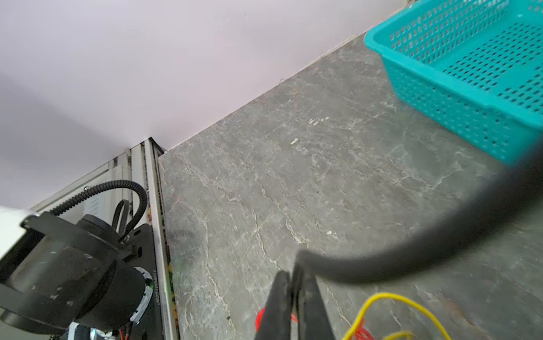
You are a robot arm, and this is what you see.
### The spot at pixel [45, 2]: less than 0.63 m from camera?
Yes

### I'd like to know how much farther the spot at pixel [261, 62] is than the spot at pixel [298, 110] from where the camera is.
0.085 m

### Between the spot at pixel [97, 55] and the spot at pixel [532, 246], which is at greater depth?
The spot at pixel [97, 55]

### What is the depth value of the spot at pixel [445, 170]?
0.308 m

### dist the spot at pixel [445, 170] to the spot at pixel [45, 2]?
0.592 m

